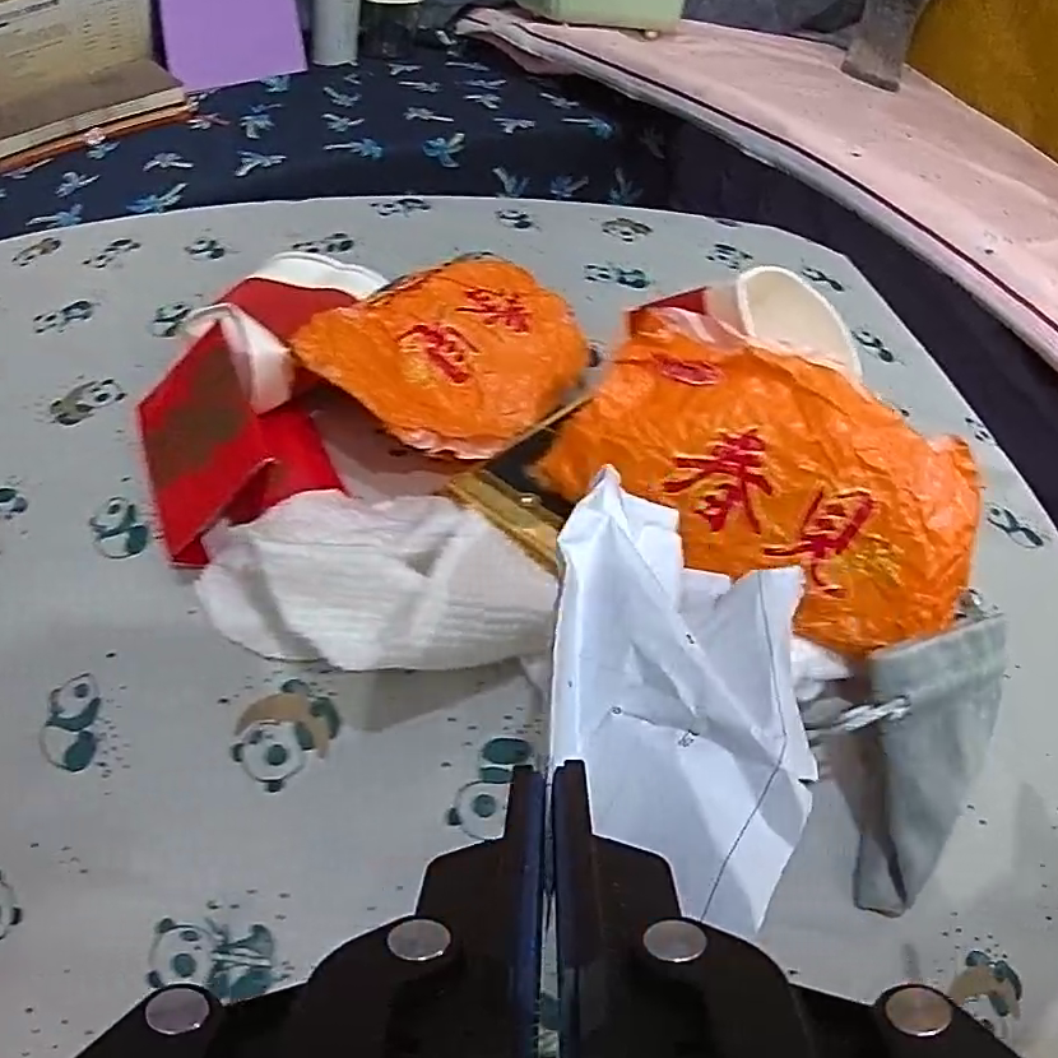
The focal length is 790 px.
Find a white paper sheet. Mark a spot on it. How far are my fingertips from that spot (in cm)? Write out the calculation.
Where the fingertips would meet: at (546, 786), depth ≈ 13.1 cm
White paper sheet: at (669, 659), depth ≈ 14.6 cm
Ahead = object depth - fingertip depth = 14.6 - 13.1 = 1.5 cm
Right of the fingertips ≈ 2.3 cm
Down from the fingertips ≈ -2.0 cm
Distance = sqrt(ahead^2 + right^2 + down^2) = sqrt(1.5^2 + 2.3^2 + (-2.0)^2) = 3.4 cm
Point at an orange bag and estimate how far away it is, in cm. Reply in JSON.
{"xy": [456, 355], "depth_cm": 30.8}
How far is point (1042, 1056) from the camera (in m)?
0.177
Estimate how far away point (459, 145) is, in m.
0.641
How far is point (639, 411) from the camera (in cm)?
25.3
